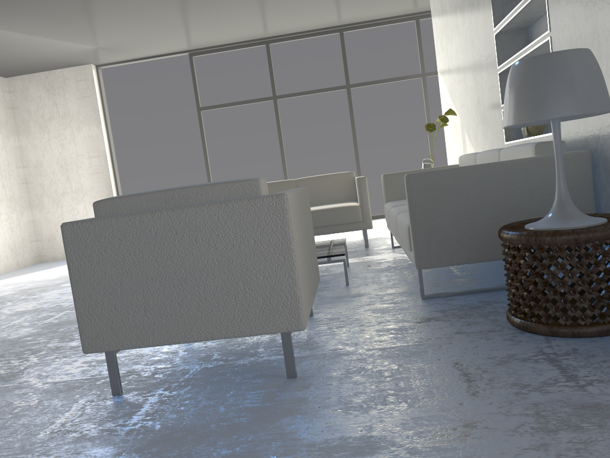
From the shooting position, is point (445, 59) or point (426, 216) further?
point (445, 59)

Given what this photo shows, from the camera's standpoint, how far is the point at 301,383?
1652 mm

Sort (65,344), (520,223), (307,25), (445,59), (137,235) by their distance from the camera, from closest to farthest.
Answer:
1. (137,235)
2. (520,223)
3. (65,344)
4. (445,59)
5. (307,25)

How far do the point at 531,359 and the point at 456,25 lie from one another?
12.3 feet

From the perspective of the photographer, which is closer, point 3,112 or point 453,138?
point 453,138

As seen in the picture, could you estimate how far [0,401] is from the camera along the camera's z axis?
6.10 ft

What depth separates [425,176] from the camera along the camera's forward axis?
2.36 meters

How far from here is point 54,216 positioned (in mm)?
7135

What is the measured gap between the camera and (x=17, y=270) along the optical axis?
6.63 m

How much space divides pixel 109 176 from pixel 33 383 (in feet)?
17.7

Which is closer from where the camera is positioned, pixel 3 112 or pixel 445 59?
pixel 445 59

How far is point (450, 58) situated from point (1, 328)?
4.29 m

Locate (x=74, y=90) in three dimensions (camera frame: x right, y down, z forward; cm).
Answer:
(-303, -182, 693)

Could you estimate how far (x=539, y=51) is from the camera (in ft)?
9.81

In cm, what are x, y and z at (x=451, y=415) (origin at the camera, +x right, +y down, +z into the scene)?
(36, 46, 131)

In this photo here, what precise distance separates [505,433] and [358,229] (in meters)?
3.27

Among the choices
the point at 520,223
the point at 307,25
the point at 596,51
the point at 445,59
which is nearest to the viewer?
the point at 520,223

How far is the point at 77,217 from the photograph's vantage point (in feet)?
23.3

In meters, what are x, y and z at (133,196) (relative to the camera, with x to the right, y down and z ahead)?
(-0.57, -0.11, 1.74)

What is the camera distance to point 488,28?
3.65m

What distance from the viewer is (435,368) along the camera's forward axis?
1.62 m

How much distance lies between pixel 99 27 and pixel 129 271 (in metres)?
4.74

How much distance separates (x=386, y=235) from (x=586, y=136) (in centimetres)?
280
